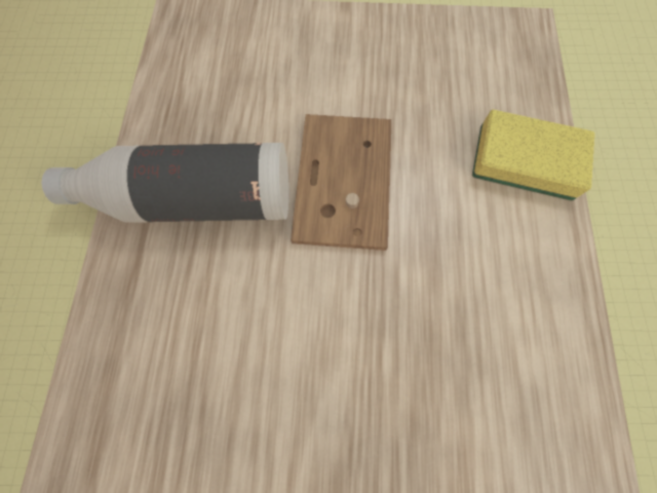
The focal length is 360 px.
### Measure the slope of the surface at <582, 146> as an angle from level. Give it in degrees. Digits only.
0

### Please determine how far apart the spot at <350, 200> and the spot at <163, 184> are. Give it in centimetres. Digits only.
14.6

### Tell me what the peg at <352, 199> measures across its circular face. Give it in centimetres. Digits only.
1.1

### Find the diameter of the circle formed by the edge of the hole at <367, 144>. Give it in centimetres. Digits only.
0.8

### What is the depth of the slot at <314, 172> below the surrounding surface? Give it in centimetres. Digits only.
0.6

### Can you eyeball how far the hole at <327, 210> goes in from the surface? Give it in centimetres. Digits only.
0.6

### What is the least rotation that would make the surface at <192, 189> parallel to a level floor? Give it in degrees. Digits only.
37

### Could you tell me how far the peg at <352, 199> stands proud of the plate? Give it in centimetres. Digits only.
0.7

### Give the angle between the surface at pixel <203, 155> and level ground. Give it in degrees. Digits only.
14

